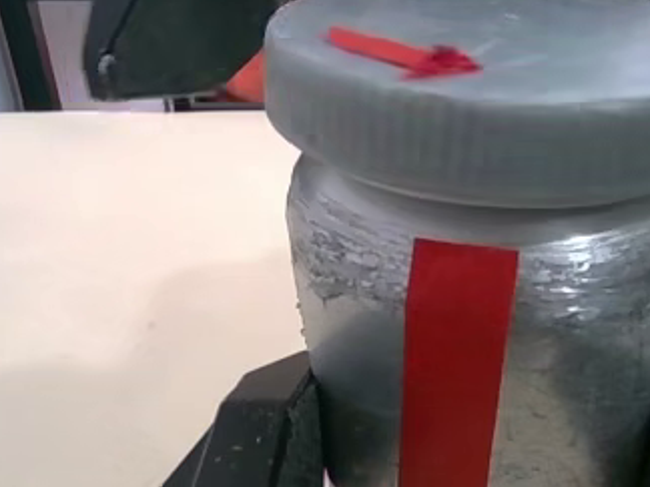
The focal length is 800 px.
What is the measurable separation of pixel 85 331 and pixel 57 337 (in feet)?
0.042

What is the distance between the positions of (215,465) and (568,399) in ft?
0.109

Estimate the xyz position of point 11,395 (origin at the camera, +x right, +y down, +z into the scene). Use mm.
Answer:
(-136, 67, 358)

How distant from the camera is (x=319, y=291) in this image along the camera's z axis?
79 millimetres

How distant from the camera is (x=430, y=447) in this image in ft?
0.252

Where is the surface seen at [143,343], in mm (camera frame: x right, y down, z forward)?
(-85, 48, 388)

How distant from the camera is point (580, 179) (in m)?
0.063

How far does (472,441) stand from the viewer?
0.075 meters

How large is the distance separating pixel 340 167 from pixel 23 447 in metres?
0.297

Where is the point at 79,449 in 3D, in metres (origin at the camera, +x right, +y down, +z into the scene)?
(-0.098, 0.083, 0.323)

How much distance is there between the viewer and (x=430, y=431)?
0.250ft

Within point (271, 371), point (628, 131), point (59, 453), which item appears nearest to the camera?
point (628, 131)

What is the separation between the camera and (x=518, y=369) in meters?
0.070

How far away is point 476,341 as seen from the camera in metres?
0.070

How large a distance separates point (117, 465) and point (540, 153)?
11.18 inches

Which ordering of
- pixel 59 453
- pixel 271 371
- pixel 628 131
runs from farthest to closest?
pixel 59 453, pixel 271 371, pixel 628 131

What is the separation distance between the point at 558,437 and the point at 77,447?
28.5 centimetres

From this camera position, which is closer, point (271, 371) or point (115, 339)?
point (271, 371)

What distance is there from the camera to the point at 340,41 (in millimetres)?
75

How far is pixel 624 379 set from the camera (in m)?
0.073

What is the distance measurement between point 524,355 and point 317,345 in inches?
0.92

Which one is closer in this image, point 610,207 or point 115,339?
point 610,207
